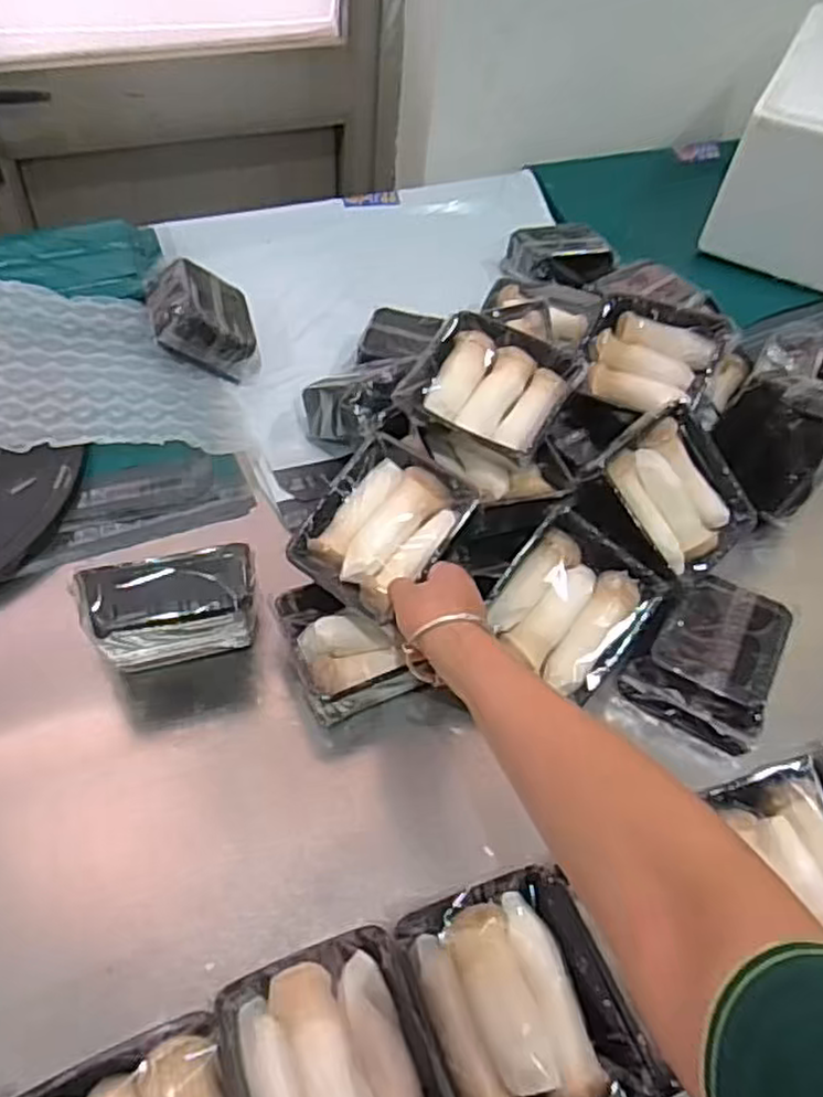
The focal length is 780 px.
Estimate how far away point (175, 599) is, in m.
0.638
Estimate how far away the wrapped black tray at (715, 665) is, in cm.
69.5
